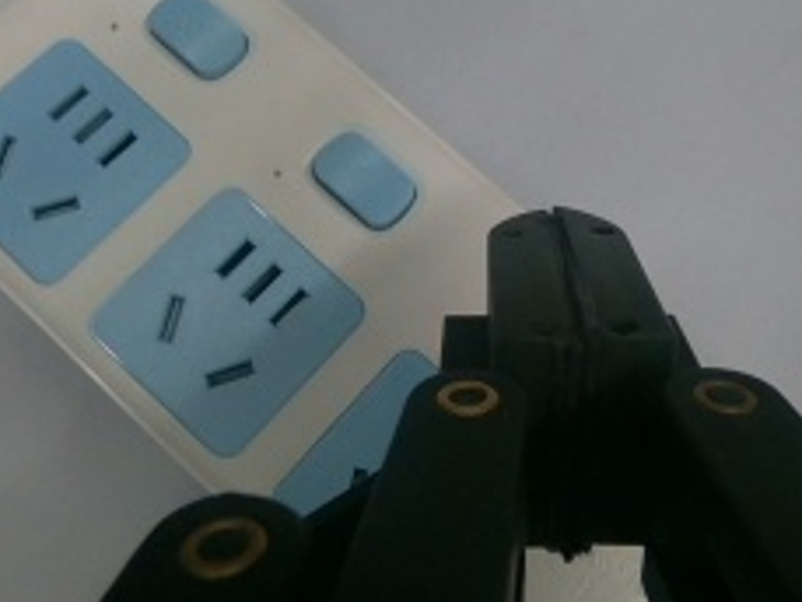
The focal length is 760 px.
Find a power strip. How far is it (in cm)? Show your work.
Position in the image: (183, 180)
Opposite edges: (66, 351), (340, 56)
Span in pixels = √((340 − 66)² + (351 − 56)²) = 403 px
Real span ≈ 7.0 cm
Distance = focal length × real span / span in pixels = 760 × 7.0 / 403 = 13.2 cm
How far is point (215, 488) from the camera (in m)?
0.122
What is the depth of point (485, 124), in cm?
17.3
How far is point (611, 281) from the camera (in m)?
0.089
